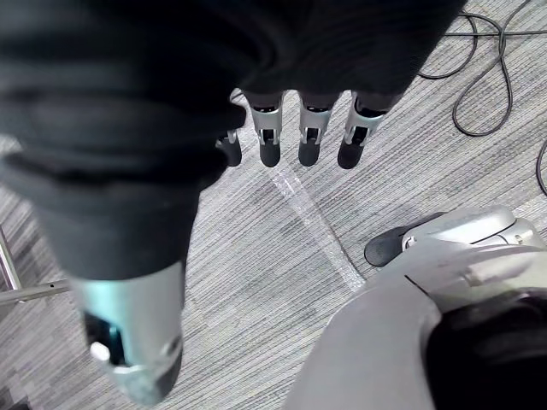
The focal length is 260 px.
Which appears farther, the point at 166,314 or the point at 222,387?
the point at 222,387

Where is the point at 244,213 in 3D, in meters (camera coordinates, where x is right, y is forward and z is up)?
(-0.058, 0.696, 0.001)

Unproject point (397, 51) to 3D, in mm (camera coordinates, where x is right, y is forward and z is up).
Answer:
(35, 69, 43)

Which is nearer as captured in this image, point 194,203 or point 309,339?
point 194,203

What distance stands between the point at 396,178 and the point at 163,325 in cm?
61.4

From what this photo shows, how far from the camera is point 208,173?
6.1 cm

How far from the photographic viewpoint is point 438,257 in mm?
211

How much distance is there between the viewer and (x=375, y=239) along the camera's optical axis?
597 mm

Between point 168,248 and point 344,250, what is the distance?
1.964 feet

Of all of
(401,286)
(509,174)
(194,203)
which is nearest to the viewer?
(194,203)

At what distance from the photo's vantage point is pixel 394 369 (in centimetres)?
11.4

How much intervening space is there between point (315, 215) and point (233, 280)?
28.2 cm

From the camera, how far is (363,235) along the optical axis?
603mm

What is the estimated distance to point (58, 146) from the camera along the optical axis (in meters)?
0.05

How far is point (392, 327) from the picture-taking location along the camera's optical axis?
0.449 feet

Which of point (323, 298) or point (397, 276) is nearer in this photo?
point (397, 276)

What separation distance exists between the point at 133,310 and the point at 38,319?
4.006 feet

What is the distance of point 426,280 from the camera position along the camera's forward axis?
177mm

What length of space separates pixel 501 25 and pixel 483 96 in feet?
0.49

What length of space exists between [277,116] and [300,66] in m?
0.08

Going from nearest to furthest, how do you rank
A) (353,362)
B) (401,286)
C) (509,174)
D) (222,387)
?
(353,362) < (401,286) < (509,174) < (222,387)

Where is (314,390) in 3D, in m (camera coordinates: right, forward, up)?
(0.023, 0.119, -0.081)

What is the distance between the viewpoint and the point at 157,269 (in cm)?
6.4
